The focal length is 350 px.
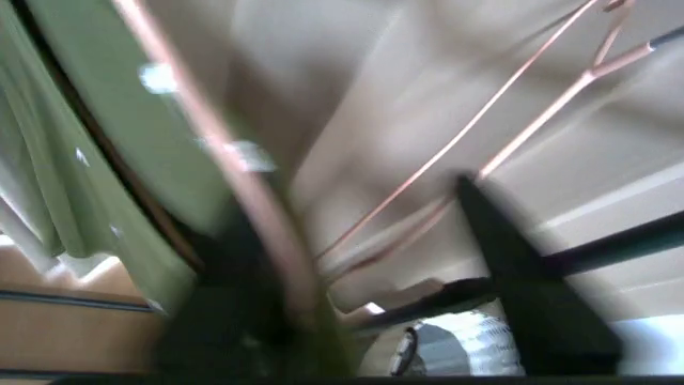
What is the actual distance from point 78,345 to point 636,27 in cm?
114.0

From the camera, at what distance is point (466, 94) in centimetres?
37.0

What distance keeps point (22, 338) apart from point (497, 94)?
3.517ft

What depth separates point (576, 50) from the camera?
1.042 ft

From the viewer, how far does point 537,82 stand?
0.35 metres

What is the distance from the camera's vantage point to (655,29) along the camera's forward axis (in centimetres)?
29.6

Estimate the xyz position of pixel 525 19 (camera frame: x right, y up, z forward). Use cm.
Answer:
(15.7, 14.9, 29.6)

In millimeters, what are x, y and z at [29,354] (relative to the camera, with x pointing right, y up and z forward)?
(-703, -359, 783)

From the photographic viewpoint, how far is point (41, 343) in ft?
2.62

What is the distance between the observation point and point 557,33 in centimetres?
30.4

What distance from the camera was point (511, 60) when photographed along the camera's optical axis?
0.33 meters

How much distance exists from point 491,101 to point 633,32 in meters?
0.12

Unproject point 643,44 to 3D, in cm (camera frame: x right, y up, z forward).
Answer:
(27.0, 13.5, 31.0)

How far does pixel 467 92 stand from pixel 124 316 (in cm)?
95.2

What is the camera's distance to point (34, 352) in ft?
2.58

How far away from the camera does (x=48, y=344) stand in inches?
31.60

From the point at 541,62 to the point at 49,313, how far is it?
1.09 metres
